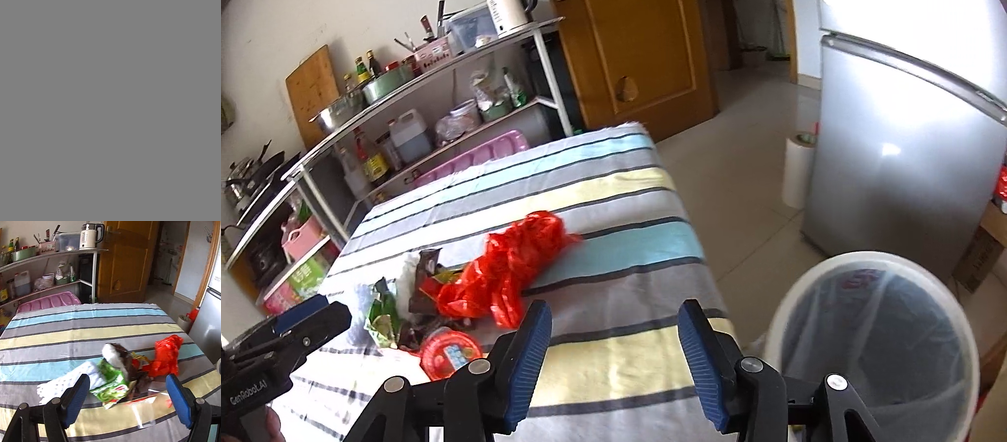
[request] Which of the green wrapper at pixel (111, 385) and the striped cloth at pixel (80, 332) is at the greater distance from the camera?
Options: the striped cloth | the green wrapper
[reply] the striped cloth
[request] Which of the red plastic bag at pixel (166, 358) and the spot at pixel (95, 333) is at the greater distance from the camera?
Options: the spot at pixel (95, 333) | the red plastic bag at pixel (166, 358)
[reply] the spot at pixel (95, 333)
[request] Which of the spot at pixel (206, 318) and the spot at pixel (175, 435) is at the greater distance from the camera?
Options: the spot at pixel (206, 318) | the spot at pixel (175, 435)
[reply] the spot at pixel (206, 318)
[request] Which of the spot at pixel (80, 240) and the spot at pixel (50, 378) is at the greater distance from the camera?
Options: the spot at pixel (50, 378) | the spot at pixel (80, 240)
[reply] the spot at pixel (80, 240)
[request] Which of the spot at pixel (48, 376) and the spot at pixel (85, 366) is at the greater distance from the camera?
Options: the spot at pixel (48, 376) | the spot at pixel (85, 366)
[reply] the spot at pixel (48, 376)
